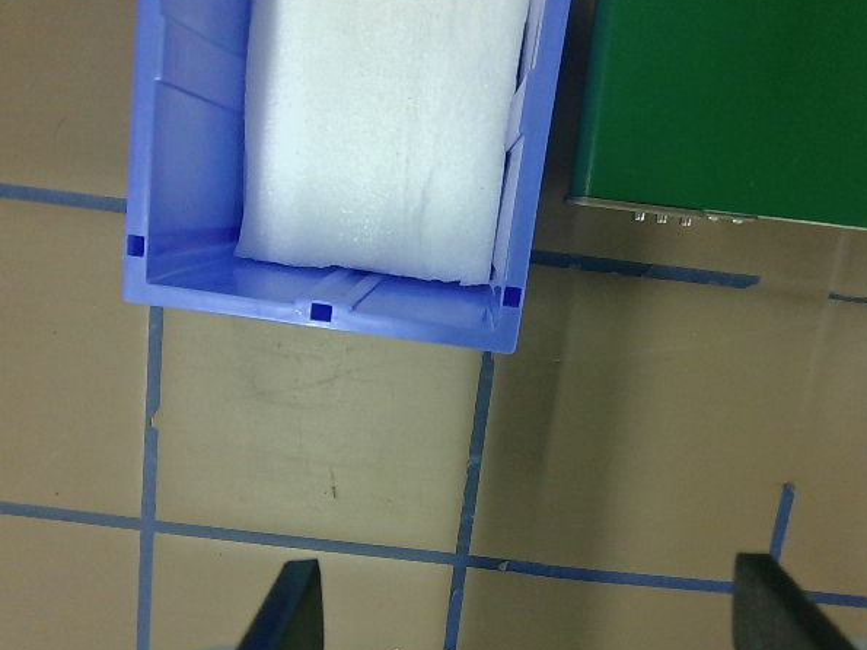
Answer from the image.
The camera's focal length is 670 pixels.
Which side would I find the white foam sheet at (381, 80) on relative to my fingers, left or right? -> left
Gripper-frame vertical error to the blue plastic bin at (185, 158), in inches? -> 5.1 inches up
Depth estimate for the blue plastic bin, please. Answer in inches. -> approx. 14.2 inches
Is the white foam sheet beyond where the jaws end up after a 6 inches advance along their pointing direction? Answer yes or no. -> yes
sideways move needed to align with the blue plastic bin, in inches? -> 6.5 inches left
